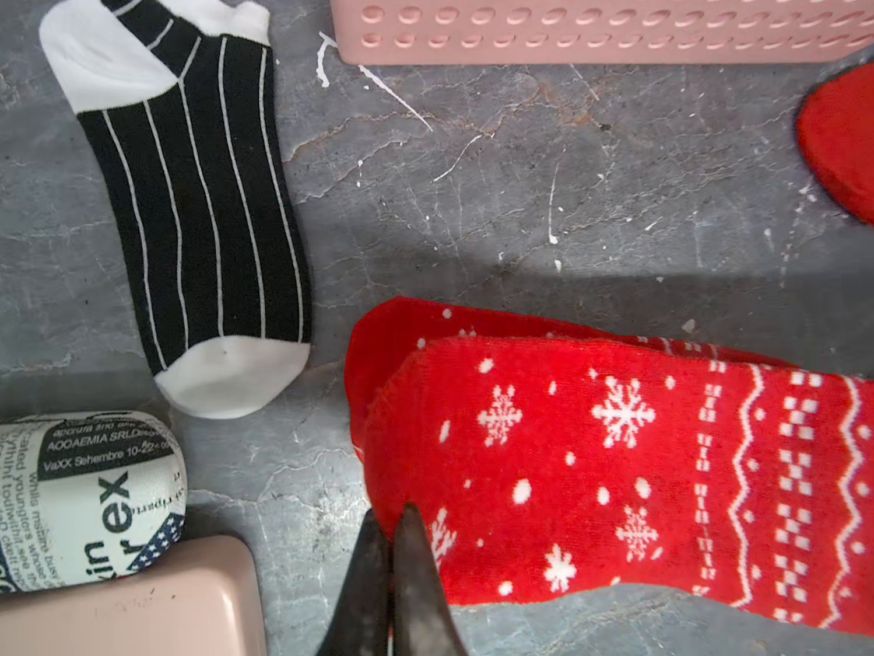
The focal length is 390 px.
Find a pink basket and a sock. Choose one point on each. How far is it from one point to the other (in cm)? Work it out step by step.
Pink basket: at (402, 18), depth ≈ 15.9 cm
Sock: at (589, 464), depth ≈ 14.3 cm
Gap in the image plane ≈ 17.6 cm
Depth gap = 15.9 - 14.3 = 1.6 cm
Distance = √(gap in the image plane² + depth gap²) = √(17.6² + 1.6²) = 17.7 cm
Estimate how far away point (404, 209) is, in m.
0.19
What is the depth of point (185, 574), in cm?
15.5
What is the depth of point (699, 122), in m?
0.21
